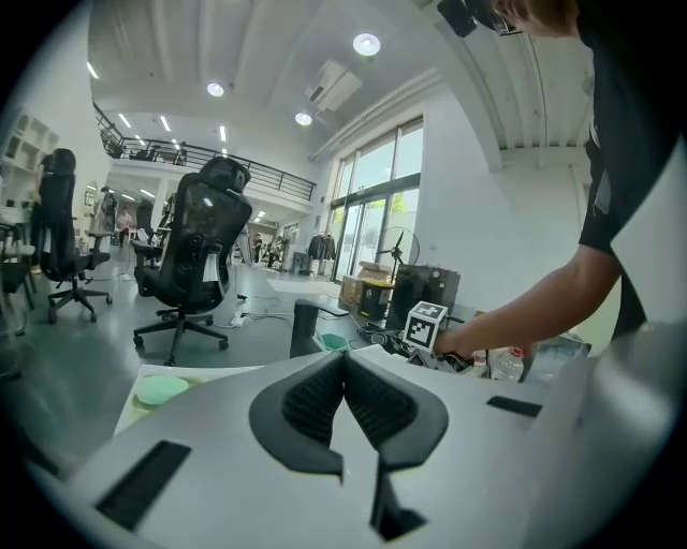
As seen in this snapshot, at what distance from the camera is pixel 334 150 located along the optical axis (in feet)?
18.784

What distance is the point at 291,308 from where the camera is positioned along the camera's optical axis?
2.243 metres

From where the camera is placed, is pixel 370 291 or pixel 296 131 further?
pixel 296 131

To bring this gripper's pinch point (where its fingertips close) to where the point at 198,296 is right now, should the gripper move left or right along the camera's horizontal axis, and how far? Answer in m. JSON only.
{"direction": "left", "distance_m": 0.818}

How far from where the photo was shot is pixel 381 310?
247.7 centimetres

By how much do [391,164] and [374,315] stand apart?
157.96 inches

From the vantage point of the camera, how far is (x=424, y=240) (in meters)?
2.607

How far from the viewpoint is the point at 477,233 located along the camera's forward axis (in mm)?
1925

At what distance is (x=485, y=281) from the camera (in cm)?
179.9

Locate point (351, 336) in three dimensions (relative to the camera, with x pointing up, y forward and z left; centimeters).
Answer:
(-69.8, 176.5, -9.2)

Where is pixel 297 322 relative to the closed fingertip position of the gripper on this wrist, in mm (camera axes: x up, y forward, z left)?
(-35, 178, 92)

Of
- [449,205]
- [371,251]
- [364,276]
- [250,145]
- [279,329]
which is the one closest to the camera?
[279,329]

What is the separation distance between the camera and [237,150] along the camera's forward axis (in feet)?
15.491

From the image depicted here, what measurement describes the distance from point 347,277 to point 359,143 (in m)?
4.979

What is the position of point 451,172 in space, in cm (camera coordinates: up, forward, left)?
(176.3, 221.9, -185.2)

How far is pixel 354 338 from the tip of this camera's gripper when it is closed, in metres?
1.738

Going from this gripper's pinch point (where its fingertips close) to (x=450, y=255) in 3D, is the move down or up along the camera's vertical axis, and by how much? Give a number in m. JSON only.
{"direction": "up", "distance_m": 0.343}

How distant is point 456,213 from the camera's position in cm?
217.7

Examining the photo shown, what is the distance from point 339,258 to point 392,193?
2593mm

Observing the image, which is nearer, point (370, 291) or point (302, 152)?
point (370, 291)

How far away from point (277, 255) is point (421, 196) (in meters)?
6.190

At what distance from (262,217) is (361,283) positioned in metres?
6.497

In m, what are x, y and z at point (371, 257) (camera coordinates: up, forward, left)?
(0.429, 4.137, -0.736)

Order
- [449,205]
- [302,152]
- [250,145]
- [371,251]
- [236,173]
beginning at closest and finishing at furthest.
[236,173] → [449,205] → [371,251] → [250,145] → [302,152]

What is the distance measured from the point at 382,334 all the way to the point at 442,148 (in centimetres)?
340.7

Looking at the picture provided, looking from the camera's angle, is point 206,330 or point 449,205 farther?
point 449,205

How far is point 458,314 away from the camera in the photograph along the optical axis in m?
2.010
